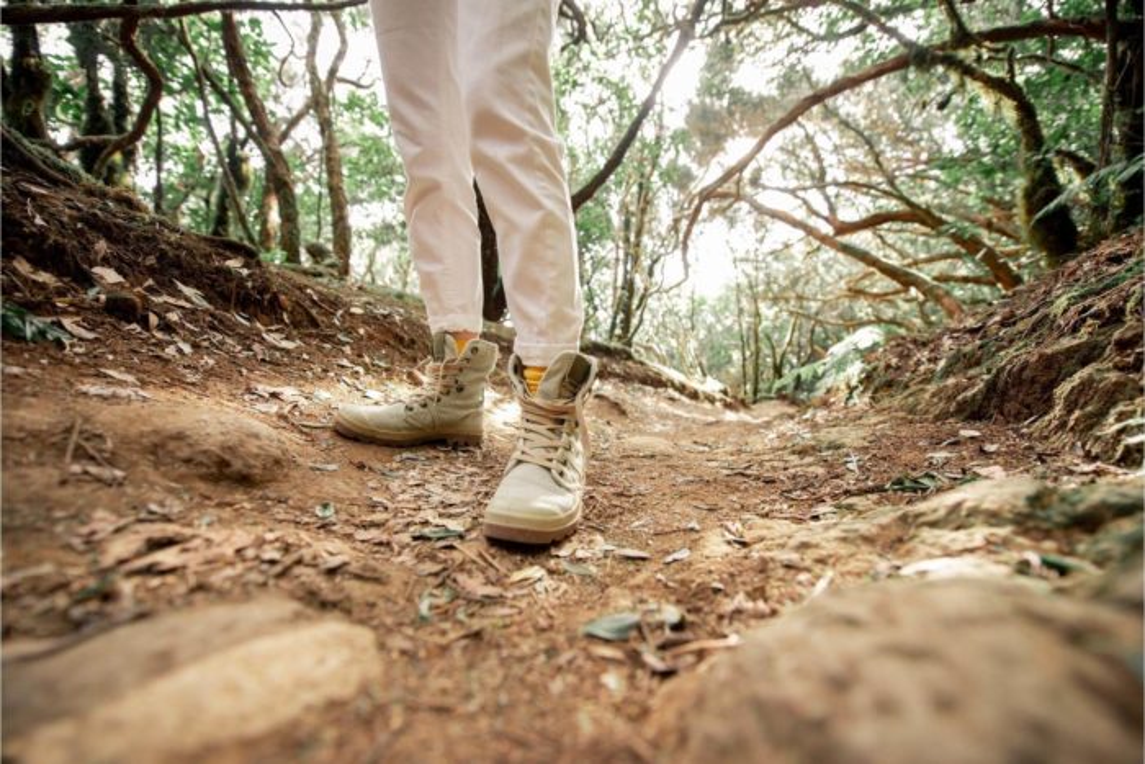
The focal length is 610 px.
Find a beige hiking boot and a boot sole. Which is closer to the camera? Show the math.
Beige hiking boot: at (545, 455), depth ≈ 76.6 cm
Boot sole: at (406, 442), depth ≈ 97.7 cm
Comparison: 76.6 < 97.7
Closer to the camera: beige hiking boot
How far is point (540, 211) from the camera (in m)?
0.769
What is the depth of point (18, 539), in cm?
48.7
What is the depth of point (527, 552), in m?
0.675
